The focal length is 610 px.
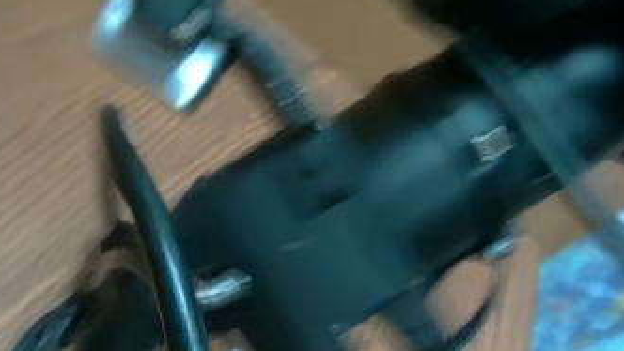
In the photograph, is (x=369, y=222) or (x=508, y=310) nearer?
(x=369, y=222)

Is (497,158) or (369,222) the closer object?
(369,222)

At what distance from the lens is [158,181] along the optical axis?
1.855 feet

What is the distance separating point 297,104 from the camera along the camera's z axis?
0.163m

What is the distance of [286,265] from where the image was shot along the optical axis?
0.429 ft

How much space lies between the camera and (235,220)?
0.418 feet

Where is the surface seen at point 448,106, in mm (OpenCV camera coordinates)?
(37, -19, 179)

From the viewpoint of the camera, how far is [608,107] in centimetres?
18.8

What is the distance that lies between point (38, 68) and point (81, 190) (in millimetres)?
148

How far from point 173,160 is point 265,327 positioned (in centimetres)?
48.1

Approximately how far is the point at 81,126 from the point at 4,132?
75 millimetres

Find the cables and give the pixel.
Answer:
(171, 284)

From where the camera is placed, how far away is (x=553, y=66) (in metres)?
0.183

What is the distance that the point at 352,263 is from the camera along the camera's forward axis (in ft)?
0.467

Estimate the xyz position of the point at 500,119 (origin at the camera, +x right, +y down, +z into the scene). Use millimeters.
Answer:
(51, -16, 180)

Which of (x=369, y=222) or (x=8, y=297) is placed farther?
(x=8, y=297)

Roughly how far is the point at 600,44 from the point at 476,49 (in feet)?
0.109

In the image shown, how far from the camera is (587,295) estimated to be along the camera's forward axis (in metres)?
0.981
